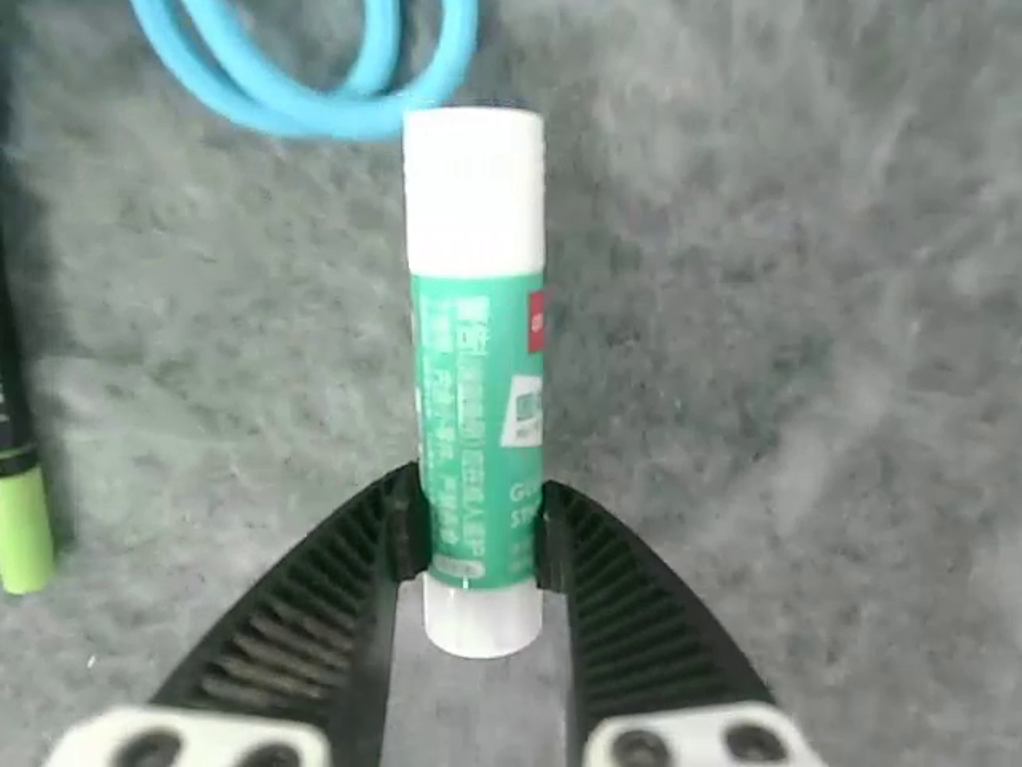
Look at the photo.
Could a parallel gripper set to 0.05 metres close around the white-and-green glue stick? Answer yes or no. yes
Determine the length of the white-and-green glue stick. Round it. 0.09 metres
Depth of the white-and-green glue stick from the viewer? Round it. 0.10 metres
